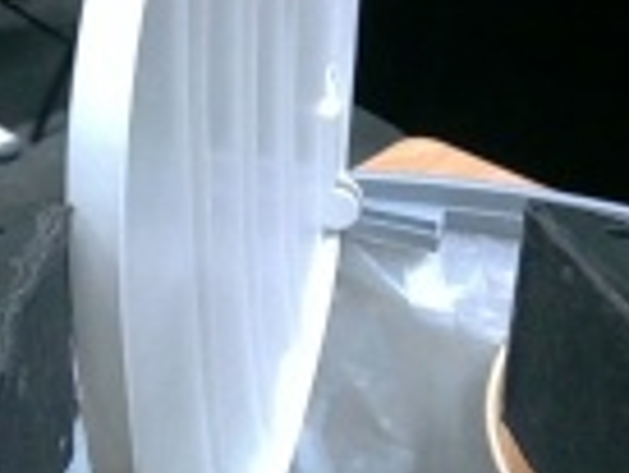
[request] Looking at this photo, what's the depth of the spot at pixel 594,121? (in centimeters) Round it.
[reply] 96 cm
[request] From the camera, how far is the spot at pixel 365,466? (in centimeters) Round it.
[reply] 28 cm
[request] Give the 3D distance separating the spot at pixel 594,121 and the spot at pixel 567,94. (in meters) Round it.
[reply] 0.04 m
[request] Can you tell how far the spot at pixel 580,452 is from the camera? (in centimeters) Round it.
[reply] 10 cm
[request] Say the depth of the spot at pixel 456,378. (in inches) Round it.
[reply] 11 in
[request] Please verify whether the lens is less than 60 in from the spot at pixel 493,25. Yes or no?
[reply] yes
